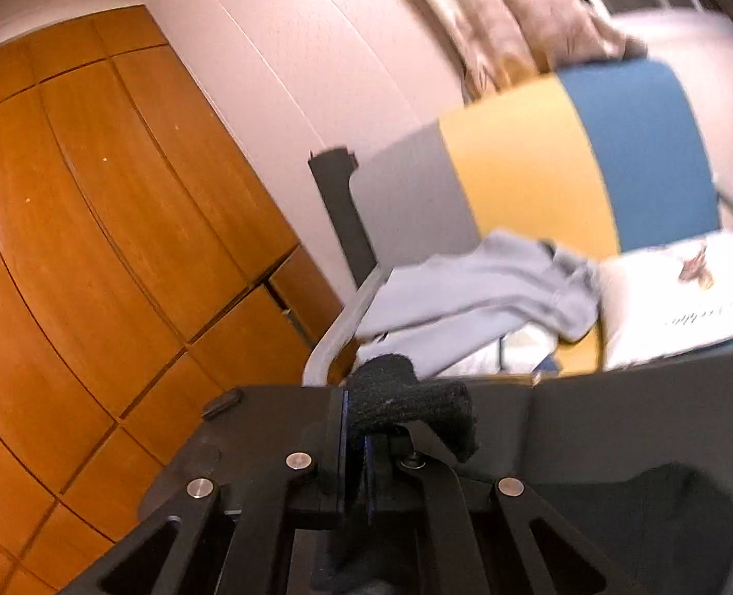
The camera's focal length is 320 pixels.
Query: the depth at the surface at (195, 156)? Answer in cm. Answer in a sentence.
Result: I'd estimate 113.9 centimetres.
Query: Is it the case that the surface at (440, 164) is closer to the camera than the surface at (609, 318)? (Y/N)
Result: N
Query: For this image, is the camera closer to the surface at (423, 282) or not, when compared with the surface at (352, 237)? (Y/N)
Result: Y
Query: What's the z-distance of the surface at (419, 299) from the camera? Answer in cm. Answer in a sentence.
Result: The depth is 81.1 centimetres.
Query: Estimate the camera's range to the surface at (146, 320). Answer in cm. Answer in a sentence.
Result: Its depth is about 87.4 centimetres.
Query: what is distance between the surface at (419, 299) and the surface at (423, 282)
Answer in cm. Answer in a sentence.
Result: I get 6.2 centimetres.
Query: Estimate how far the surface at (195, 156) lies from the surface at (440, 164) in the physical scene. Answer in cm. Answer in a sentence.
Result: The distance is about 102.0 centimetres.
